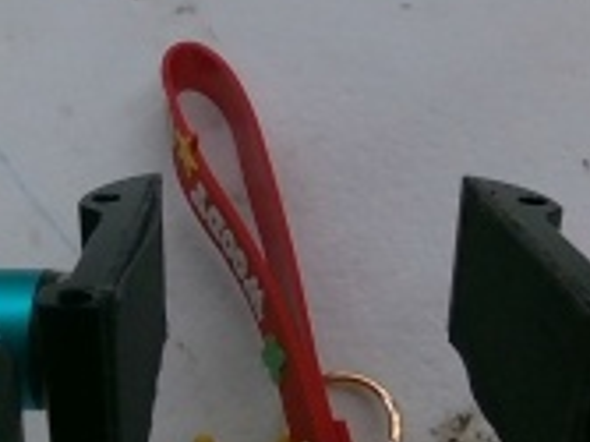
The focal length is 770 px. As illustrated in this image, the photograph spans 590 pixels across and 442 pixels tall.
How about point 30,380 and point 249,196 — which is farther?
point 249,196

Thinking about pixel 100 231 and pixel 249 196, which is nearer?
pixel 100 231

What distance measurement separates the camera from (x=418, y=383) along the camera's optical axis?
16.4 cm

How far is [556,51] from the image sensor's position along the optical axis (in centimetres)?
19.3

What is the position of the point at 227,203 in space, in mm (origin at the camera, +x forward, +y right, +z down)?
(168, -15, -4)

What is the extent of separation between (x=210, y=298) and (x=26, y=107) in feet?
0.227

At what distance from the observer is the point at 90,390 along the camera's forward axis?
0.076 metres

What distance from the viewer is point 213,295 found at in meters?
0.171

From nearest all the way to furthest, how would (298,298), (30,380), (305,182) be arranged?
(30,380) → (298,298) → (305,182)

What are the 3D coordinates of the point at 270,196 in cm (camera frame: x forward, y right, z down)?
(17.4, -0.6, -0.6)

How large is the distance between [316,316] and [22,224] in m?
0.072

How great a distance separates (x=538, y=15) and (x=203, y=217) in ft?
0.327

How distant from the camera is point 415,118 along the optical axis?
187 millimetres

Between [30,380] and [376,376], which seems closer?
[30,380]

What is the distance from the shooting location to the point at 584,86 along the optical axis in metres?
0.190

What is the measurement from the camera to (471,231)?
10.5 cm

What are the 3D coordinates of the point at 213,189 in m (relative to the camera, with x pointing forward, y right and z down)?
(0.169, -0.018, -0.007)

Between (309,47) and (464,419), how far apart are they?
0.314ft

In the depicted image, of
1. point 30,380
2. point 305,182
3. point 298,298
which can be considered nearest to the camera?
point 30,380

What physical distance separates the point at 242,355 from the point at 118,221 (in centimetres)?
8.0

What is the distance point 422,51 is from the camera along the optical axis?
0.193 meters

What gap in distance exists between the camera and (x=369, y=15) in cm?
19.7

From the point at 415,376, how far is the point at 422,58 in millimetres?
79
